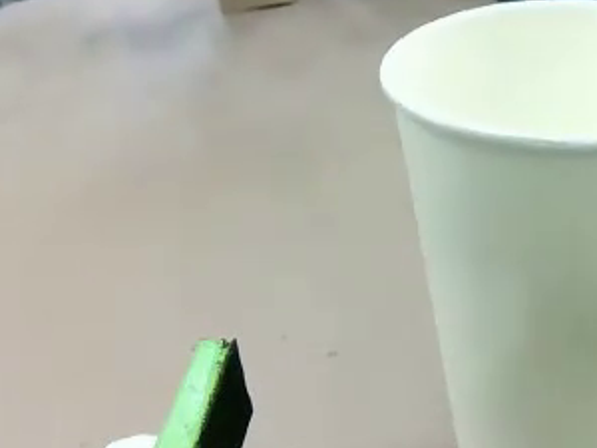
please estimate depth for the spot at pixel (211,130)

Around 53.5 centimeters.

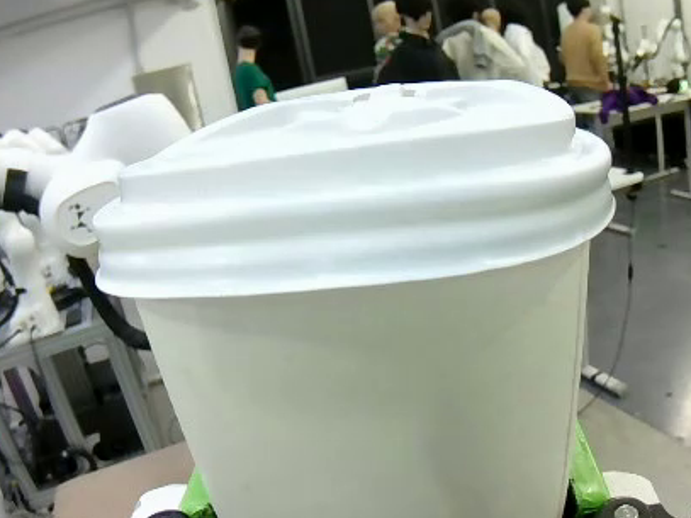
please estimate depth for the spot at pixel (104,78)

Around 605.8 centimeters.

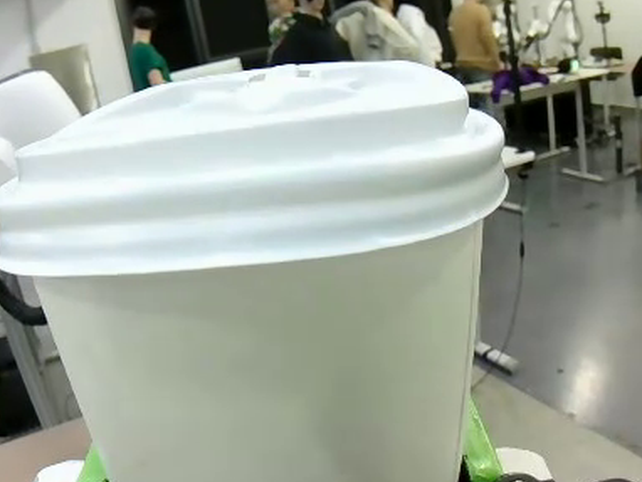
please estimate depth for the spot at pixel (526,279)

Around 317.4 centimeters.

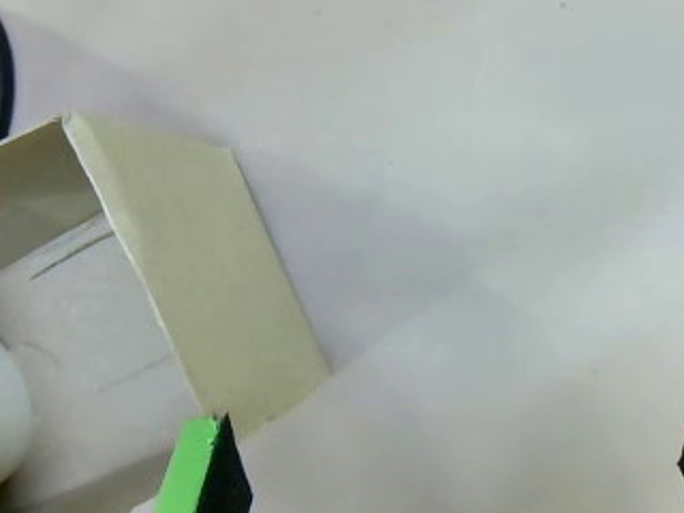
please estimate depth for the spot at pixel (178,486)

Around 11.8 centimeters.

